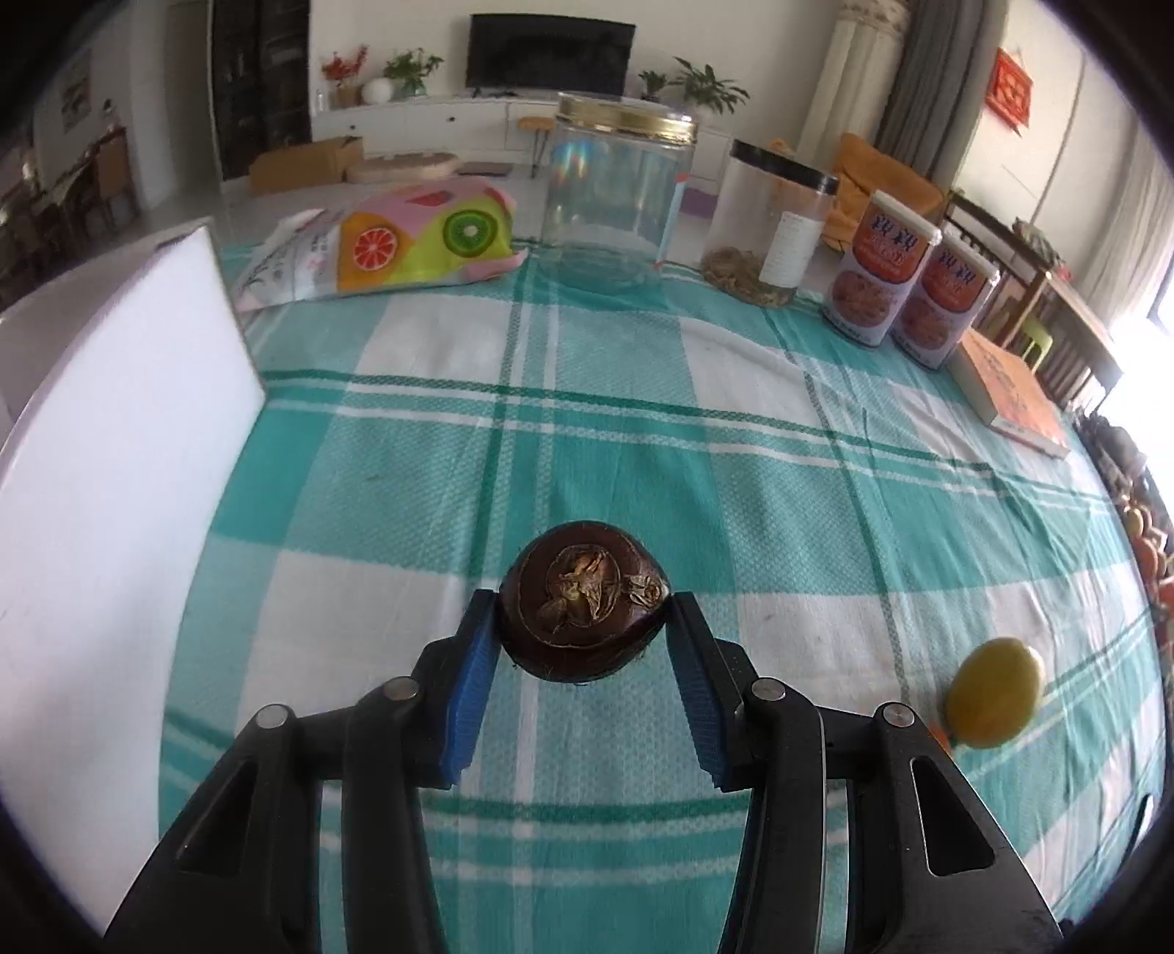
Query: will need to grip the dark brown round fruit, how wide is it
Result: 4.3 centimetres
